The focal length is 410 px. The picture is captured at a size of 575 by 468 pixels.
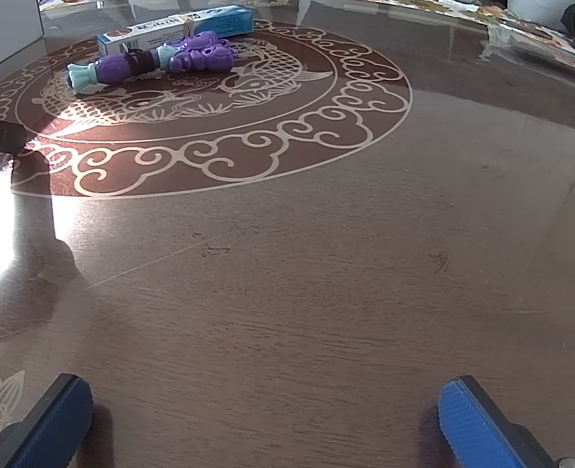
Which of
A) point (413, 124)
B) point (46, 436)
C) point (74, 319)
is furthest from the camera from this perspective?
point (413, 124)

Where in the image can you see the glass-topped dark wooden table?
(323, 269)

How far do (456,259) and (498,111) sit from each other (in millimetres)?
176

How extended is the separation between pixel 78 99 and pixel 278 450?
27.0 centimetres

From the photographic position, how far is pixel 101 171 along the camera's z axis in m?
0.194

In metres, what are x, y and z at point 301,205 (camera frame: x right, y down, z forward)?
(0.006, -0.012, 0.177)

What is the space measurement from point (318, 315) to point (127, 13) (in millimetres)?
522

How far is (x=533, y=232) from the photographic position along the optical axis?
0.173m

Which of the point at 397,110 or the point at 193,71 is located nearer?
the point at 397,110

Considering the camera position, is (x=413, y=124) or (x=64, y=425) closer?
(x=64, y=425)

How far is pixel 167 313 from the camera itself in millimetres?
133

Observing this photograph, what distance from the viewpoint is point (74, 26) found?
447 mm

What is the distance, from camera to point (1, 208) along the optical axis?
17.2 centimetres

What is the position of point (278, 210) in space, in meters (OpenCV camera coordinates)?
(-0.004, -0.010, 0.174)

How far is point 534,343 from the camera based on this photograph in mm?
128

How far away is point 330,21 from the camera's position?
0.419m

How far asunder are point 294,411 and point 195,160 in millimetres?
135

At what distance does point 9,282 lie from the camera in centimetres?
13.8
